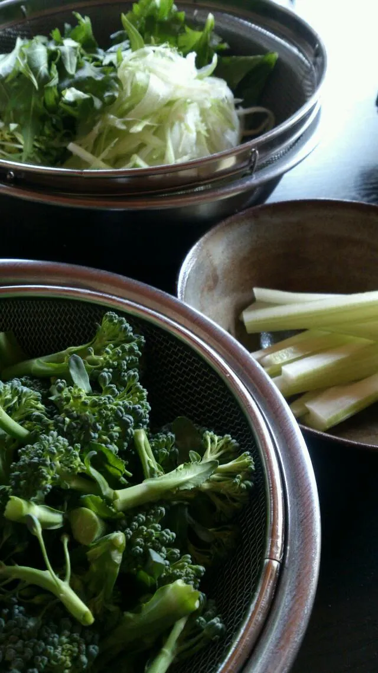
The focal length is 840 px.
the shredded white cabbage at <161, 113> actual length: 0.12m
the dark green broccoli head at <102, 412> width: 0.04m
object width the green leaf at <246, 74>: 0.04m
the pale green celery at <305, 349> camera distance: 0.52m
